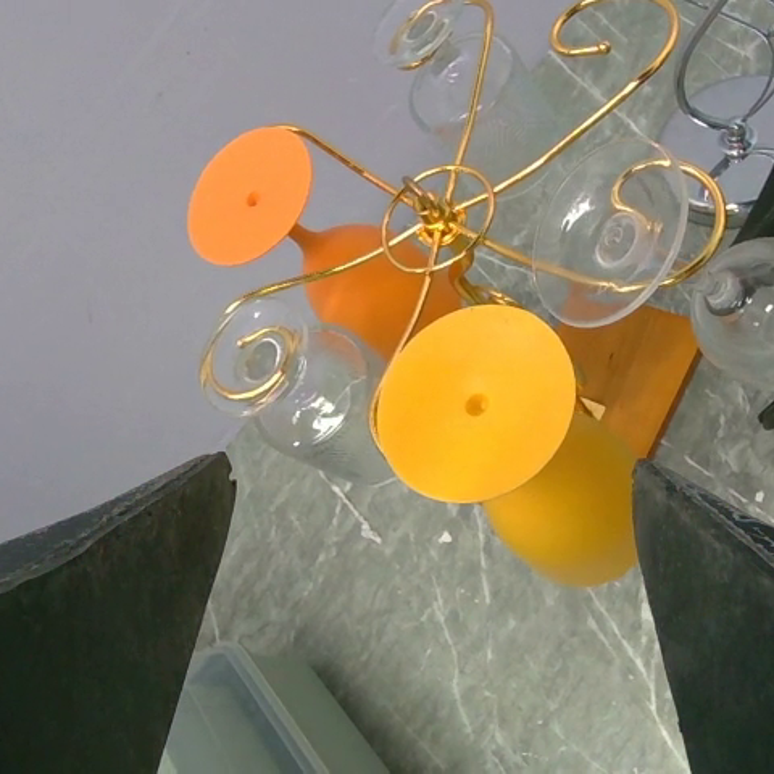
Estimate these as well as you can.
Q1. please estimate depth for the gold rack at pixel (x=441, y=229)
Answer in metres. Roughly is fine.
A1. 0.32 m

